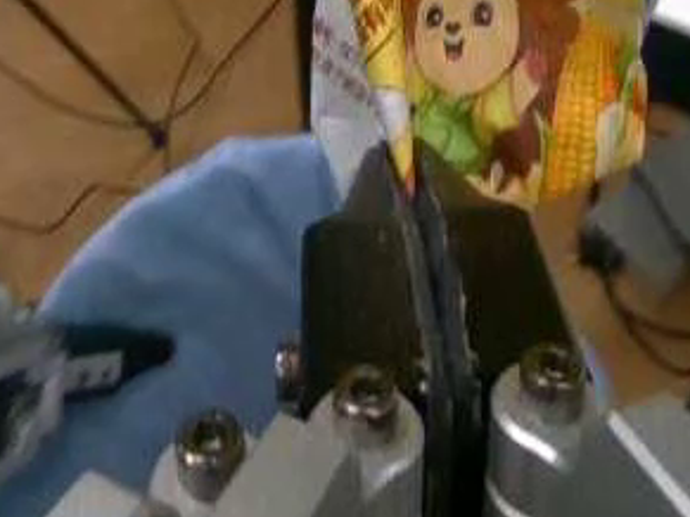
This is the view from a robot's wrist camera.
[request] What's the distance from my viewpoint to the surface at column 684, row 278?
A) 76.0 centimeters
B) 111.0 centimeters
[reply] B) 111.0 centimeters
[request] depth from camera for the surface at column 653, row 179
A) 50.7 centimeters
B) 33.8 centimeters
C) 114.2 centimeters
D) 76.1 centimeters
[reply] C) 114.2 centimeters
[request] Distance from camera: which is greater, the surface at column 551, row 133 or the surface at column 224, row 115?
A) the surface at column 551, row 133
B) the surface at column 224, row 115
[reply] B) the surface at column 224, row 115
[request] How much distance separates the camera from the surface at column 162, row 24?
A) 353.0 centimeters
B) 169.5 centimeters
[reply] B) 169.5 centimeters
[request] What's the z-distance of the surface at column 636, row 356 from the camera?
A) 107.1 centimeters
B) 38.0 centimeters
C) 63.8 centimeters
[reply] A) 107.1 centimeters
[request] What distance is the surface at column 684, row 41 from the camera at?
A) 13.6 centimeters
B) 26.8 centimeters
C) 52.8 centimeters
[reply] B) 26.8 centimeters
